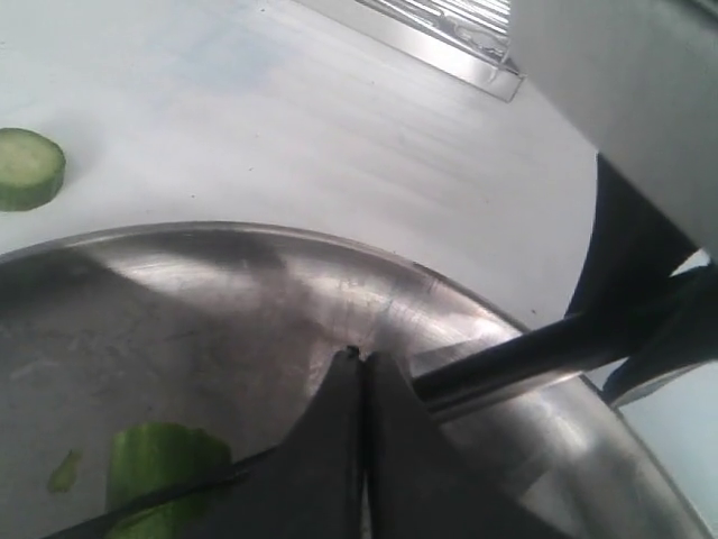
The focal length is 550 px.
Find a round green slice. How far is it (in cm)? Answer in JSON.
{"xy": [25, 168], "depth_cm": 17.6}
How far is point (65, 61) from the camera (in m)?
0.230
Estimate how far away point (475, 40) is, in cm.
31.2
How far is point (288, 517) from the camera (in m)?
0.062
